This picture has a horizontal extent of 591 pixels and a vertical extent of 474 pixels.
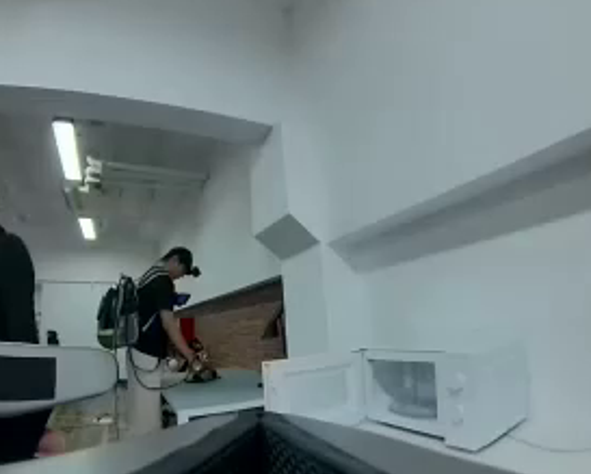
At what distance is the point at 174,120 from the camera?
1533 millimetres

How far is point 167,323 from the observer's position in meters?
1.824

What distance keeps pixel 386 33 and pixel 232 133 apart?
0.912 meters

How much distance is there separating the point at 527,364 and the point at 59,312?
20.496 ft

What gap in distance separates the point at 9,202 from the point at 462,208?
5.958 metres

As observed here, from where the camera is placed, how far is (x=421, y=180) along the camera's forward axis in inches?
42.25

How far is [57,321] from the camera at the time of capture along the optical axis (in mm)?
4700

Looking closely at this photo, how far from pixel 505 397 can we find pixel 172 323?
1713mm

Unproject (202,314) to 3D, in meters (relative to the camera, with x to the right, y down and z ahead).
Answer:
(-1.160, 0.976, 3.903)

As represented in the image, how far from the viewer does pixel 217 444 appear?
0.085 metres

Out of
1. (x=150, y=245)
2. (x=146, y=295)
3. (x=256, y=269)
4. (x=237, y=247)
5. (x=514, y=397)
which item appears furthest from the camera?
(x=150, y=245)

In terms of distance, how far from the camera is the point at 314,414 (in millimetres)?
926

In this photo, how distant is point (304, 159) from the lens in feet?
5.266

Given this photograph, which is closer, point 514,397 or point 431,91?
point 514,397

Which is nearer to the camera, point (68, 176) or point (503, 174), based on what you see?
point (503, 174)

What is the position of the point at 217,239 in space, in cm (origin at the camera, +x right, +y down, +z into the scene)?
(-75.4, 1.9, 309.7)

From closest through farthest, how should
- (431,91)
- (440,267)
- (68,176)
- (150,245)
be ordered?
(431,91) < (440,267) < (68,176) < (150,245)

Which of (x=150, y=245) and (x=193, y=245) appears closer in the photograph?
(x=193, y=245)

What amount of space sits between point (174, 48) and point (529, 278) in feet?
5.920

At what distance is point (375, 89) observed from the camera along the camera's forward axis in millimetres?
1280

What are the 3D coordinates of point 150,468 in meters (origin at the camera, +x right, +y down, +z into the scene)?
(-0.035, 0.057, 0.065)

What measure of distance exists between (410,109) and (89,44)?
57.22 inches

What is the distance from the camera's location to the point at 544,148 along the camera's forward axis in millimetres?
728
